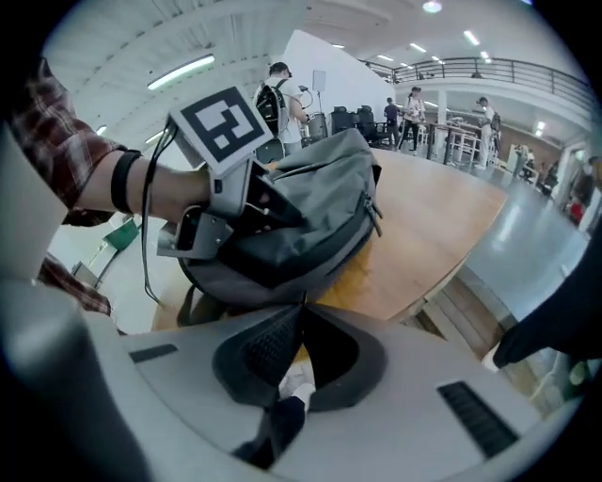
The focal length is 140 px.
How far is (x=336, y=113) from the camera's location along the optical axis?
270.2cm

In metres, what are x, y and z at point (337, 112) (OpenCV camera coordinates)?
(0.790, -2.890, 2.689)

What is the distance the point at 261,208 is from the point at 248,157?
0.060 metres

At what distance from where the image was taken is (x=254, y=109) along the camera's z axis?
0.103 m

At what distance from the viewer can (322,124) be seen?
9.189 feet

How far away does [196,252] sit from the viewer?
0.122 m

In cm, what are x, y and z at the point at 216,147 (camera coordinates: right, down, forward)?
(-7.1, -7.2, 9.5)

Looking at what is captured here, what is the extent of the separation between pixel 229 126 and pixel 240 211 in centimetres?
7.8

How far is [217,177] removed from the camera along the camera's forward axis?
0.108m

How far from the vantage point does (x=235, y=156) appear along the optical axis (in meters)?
0.105

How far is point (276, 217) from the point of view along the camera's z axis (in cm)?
17.4

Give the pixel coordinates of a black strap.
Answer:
(197, 307)

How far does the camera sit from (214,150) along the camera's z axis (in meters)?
0.095

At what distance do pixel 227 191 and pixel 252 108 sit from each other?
82 millimetres

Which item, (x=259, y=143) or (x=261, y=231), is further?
(x=261, y=231)

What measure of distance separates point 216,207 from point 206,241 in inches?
1.50
